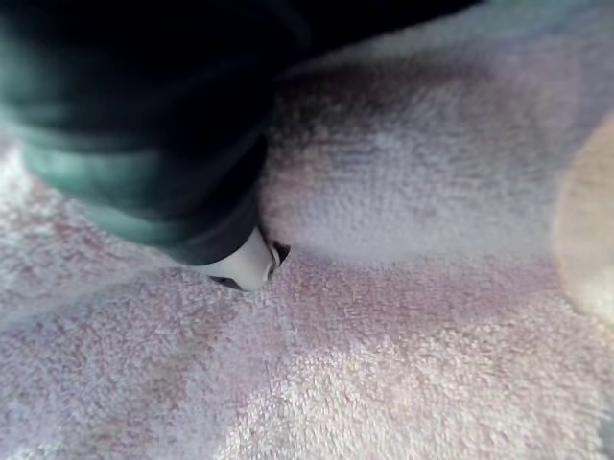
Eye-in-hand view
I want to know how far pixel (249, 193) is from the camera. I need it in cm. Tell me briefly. Pixel (249, 193) lies at roughly 9.0 cm from the camera.
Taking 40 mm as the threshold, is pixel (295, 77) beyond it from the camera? Yep.
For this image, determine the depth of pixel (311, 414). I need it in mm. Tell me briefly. The distance between the lens and pixel (311, 414) is 102 mm.
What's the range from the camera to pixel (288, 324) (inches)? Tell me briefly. Pixel (288, 324) lies at roughly 4.2 in from the camera.
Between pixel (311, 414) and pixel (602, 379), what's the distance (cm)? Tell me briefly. The Euclidean distance from pixel (311, 414) to pixel (602, 379) measures 10.1 cm.
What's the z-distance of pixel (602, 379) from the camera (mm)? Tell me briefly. The camera sees pixel (602, 379) at a depth of 96 mm.
